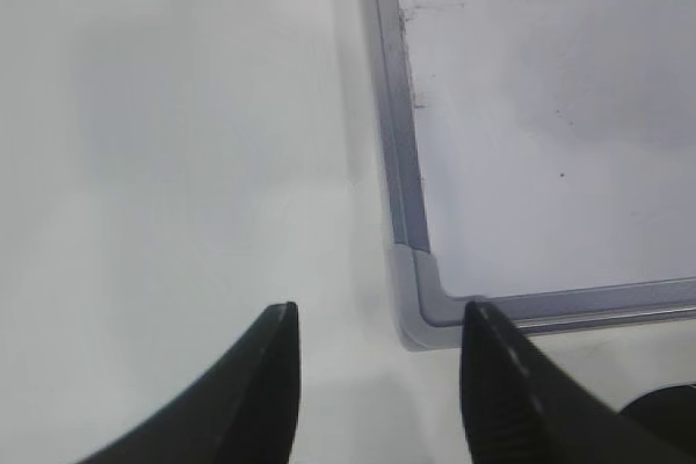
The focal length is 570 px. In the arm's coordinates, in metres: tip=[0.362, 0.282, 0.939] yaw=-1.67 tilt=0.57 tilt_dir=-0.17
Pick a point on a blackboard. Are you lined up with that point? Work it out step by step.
Blackboard: pixel (412, 295)
Going straight down, the gripper lands at: (364, 333)
Offset right in the image ≈ 0.021 m
Offset up in the image ≈ 0.017 m
Image right, in the arm's axes = (cos(yaw), sin(yaw)) = (cos(-1.67), sin(-1.67)) = (-0.099, -0.995)
Image up, in the arm's axes = (-sin(yaw), cos(yaw)) = (0.995, -0.099)
Move = offset right · image right + offset up · image up = 0.021 · (-0.099, -0.995) + 0.017 · (0.995, -0.099) = (0.015, -0.023) m
New position = tip + move = (0.362, 0.282) + (0.015, -0.023) = (0.377, 0.259) m
Distance to move = √(0.015² + (-0.023)²) = 0.027 m
Lined up (within 0.02 m)? 0.027 ≥ 0.02, so no
